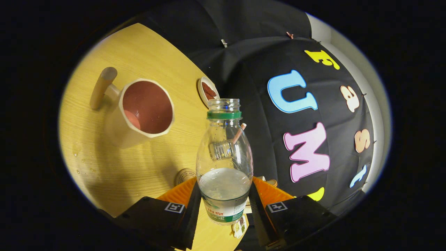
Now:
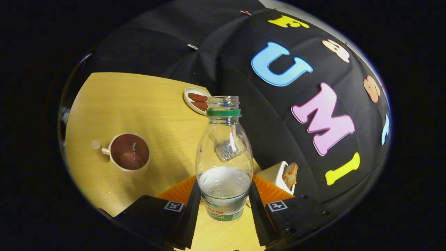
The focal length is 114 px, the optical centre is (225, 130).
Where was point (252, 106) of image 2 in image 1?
[250, 118]
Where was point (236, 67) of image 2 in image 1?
[253, 79]
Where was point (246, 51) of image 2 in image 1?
[269, 69]
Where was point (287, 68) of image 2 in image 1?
[297, 99]
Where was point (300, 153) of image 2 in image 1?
[276, 175]
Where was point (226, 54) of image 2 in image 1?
[250, 64]
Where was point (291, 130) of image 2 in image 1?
[276, 153]
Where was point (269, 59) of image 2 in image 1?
[286, 84]
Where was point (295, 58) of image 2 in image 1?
[308, 93]
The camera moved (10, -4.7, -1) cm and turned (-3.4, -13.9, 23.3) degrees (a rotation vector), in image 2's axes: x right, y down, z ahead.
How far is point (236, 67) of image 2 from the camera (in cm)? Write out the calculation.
Same point in image 1: (253, 79)
Lens distortion: too large to triangulate
Depth ≈ 64.0 cm
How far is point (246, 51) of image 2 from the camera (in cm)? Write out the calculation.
Same point in image 1: (269, 69)
Lens distortion: too large to triangulate
Depth ≈ 58.2 cm
